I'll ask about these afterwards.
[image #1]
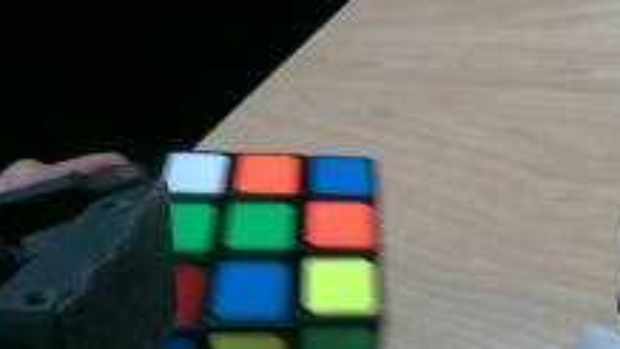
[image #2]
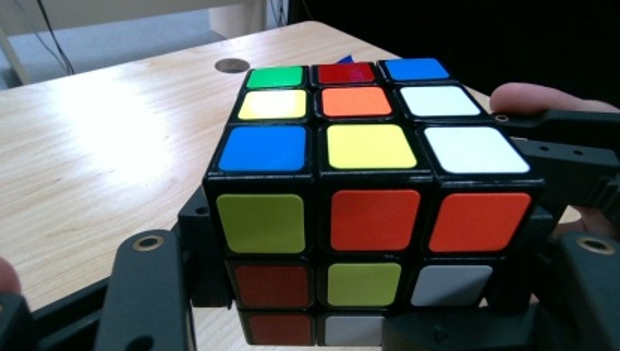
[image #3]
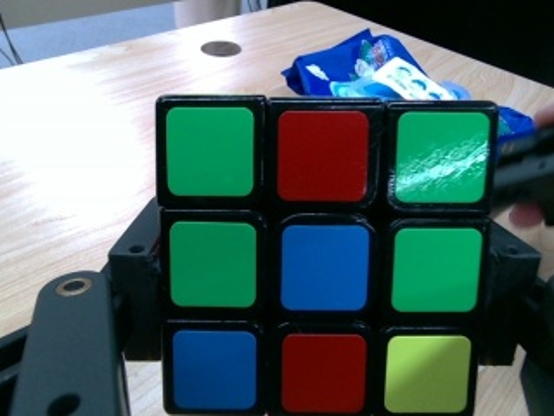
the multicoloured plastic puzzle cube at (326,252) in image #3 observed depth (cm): 7.2
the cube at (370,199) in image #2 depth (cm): 5.8
